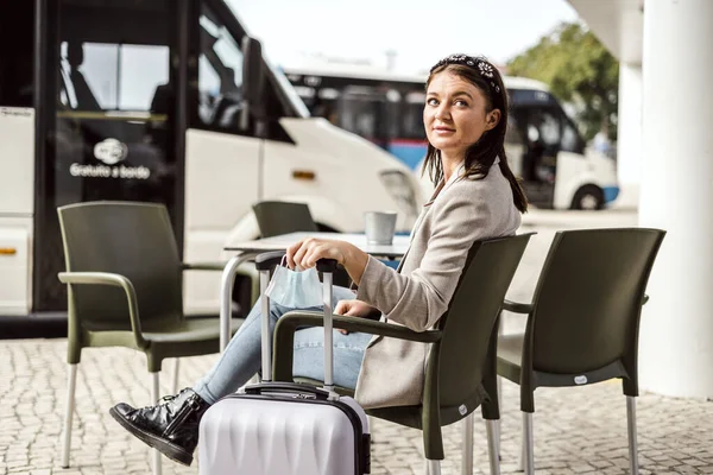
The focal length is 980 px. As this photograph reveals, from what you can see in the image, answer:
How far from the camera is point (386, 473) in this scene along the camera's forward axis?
3.96 metres

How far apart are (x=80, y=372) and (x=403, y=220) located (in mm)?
2952

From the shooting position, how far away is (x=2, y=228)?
6.64 meters

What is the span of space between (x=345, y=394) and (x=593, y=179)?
2037 centimetres

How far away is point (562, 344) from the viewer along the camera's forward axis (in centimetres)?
331

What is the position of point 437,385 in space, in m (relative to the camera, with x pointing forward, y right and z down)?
(2.66, 0.22, 0.40)

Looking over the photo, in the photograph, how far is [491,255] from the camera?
8.80ft

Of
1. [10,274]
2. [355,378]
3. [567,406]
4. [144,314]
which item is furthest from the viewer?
[10,274]

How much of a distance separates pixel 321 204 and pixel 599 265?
420cm

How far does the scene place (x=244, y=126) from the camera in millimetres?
7137

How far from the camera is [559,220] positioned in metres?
21.5

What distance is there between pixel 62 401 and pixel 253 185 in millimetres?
2484

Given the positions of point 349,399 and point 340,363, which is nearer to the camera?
point 349,399

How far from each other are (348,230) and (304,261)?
196 inches

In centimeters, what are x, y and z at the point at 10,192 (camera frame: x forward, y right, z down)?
(663, -235, -30)

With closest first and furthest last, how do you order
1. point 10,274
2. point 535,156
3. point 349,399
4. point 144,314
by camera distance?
point 349,399
point 144,314
point 10,274
point 535,156

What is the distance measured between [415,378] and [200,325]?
1776mm

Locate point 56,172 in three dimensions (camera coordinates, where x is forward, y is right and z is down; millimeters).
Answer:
(6730, -2066, -446)

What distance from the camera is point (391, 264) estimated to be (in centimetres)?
443

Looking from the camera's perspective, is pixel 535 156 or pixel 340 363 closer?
pixel 340 363

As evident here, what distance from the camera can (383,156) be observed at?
7703 mm

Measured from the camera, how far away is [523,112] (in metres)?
20.4

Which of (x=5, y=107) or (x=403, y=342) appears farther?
(x=5, y=107)
